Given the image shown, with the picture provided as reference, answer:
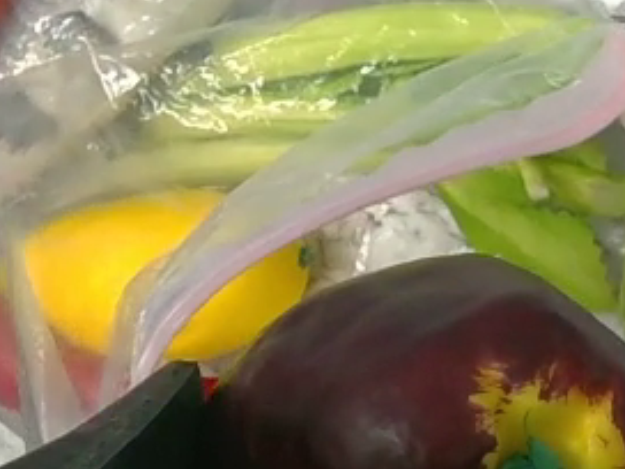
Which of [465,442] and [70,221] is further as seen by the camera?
[70,221]

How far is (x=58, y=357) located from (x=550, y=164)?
0.543 ft

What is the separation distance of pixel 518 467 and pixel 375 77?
0.170 m

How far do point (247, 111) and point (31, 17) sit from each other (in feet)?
0.241

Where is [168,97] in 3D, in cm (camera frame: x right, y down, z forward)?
(-4.2, -4.1, 28.4)

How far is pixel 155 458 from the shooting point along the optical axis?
0.121 metres

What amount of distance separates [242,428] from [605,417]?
0.161 feet

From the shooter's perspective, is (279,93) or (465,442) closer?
(465,442)

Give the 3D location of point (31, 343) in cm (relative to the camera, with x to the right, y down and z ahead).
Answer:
(-8.6, 3.4, 30.0)

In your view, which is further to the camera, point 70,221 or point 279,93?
point 70,221

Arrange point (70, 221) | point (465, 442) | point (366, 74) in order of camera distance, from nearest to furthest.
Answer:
point (465, 442)
point (366, 74)
point (70, 221)

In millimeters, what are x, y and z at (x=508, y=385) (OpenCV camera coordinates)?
(24, 19, 109)

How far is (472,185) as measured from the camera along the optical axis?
0.793ft

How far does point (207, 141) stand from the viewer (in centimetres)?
28.3

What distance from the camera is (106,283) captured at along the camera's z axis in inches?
11.17

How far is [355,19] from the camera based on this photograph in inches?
10.33

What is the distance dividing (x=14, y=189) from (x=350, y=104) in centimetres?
11.5

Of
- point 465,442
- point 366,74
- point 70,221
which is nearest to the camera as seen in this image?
point 465,442

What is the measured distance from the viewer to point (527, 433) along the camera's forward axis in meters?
0.108

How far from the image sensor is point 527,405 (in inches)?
4.27

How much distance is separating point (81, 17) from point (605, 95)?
15.8 cm

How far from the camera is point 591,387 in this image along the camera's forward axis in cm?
11.1

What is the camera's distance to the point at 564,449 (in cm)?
10.8
